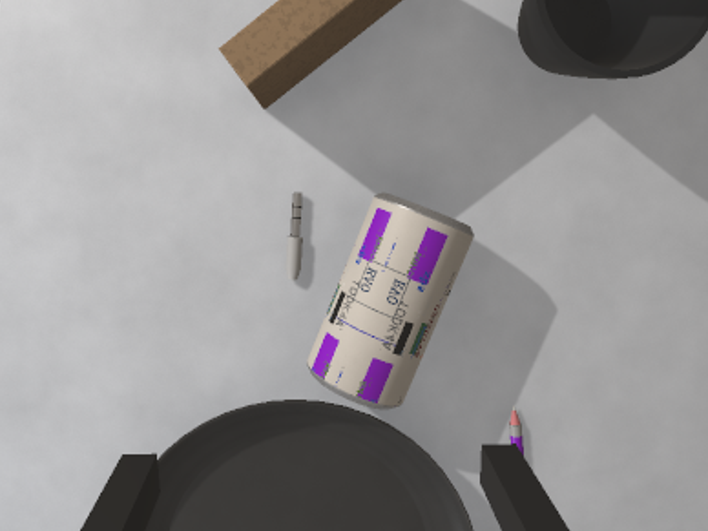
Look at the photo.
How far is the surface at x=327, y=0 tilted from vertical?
90 degrees
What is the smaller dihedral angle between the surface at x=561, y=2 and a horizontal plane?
0 degrees
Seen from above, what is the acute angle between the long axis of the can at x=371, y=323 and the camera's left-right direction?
68 degrees
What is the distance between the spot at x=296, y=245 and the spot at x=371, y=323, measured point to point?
8.2 centimetres
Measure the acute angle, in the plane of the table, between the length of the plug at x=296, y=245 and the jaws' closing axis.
85 degrees
